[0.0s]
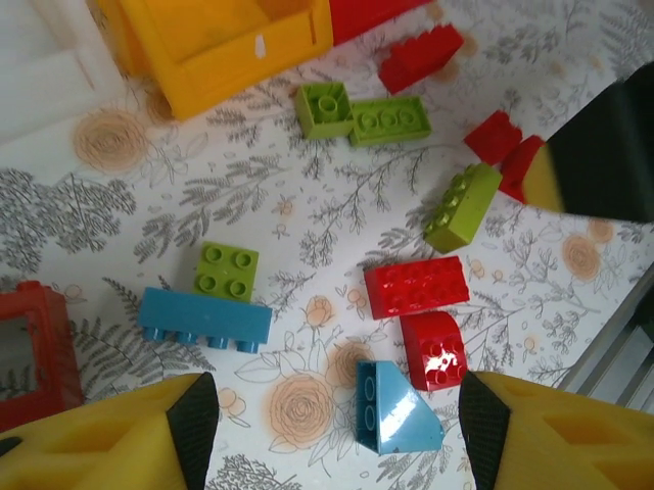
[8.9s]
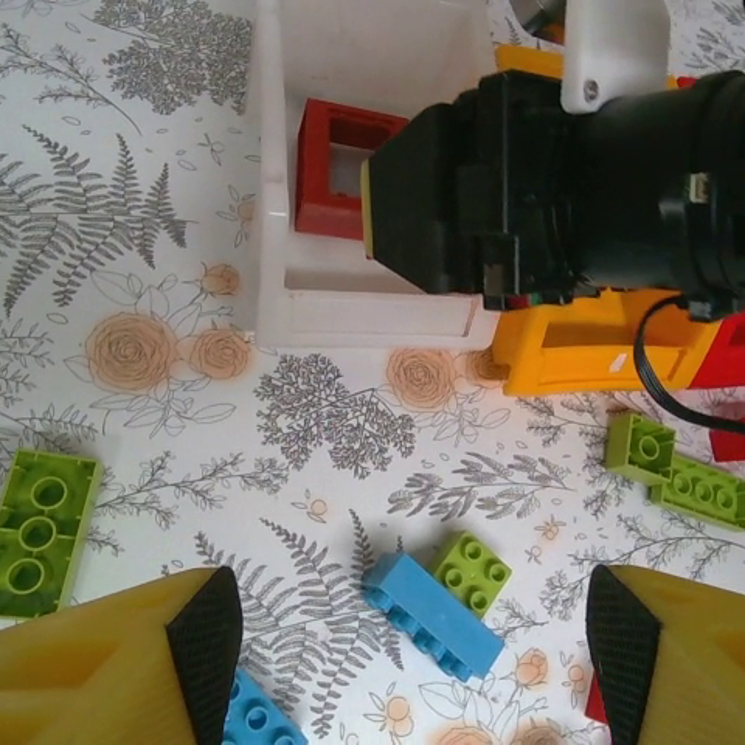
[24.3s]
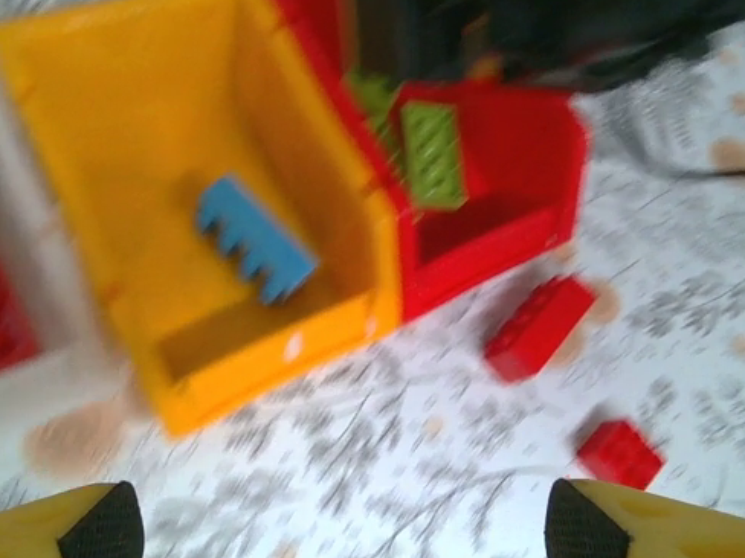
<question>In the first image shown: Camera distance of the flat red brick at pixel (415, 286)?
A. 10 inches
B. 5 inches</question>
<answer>A</answer>
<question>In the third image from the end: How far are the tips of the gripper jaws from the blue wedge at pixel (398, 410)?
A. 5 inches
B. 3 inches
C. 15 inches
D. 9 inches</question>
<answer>A</answer>
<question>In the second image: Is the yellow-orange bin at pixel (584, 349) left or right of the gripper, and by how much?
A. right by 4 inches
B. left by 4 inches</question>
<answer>A</answer>
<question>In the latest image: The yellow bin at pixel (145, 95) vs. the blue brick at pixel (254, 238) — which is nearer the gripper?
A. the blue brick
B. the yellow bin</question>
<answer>A</answer>
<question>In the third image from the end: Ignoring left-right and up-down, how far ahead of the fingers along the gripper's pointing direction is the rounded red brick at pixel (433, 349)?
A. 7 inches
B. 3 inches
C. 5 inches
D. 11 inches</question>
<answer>C</answer>
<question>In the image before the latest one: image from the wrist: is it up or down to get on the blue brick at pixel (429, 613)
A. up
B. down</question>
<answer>B</answer>
